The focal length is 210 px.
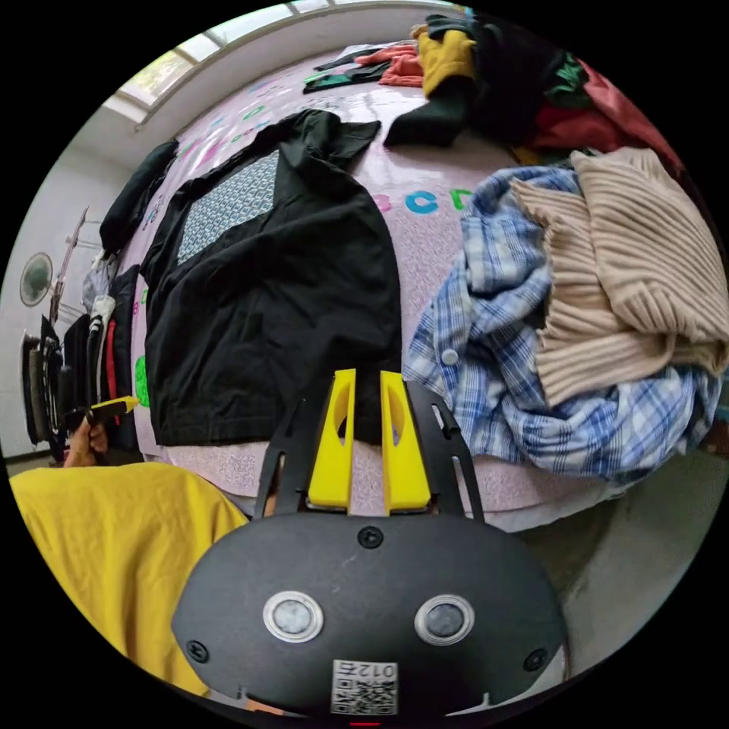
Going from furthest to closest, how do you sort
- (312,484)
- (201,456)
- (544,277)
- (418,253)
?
(201,456) → (418,253) → (544,277) → (312,484)

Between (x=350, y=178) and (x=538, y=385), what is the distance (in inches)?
12.84

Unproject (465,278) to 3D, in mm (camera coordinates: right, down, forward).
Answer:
(87, -81, 165)

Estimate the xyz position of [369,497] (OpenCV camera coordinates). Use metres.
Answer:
(0.004, 0.149, 0.226)

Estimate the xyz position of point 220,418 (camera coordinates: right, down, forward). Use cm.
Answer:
(-21.6, 7.1, 26.9)

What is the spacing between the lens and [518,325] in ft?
0.52

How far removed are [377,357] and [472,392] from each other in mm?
102

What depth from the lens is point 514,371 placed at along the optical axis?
16.4 cm

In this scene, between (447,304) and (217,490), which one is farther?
(217,490)

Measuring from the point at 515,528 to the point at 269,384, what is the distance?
1.240ft

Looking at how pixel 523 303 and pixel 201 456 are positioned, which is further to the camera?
pixel 201 456

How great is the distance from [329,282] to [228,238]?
0.732ft

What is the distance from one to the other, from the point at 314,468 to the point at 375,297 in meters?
0.20

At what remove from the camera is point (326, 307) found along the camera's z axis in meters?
0.24

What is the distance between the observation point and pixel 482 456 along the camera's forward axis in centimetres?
20.0

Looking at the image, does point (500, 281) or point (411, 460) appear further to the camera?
point (500, 281)

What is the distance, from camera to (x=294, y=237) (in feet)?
0.81

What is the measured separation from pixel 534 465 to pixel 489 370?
5.04 inches

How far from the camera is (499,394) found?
0.19m

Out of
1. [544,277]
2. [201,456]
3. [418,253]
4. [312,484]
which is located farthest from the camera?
[201,456]

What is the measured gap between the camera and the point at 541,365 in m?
0.14

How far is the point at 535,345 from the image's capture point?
0.15 m

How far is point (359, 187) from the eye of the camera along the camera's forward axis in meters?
0.22
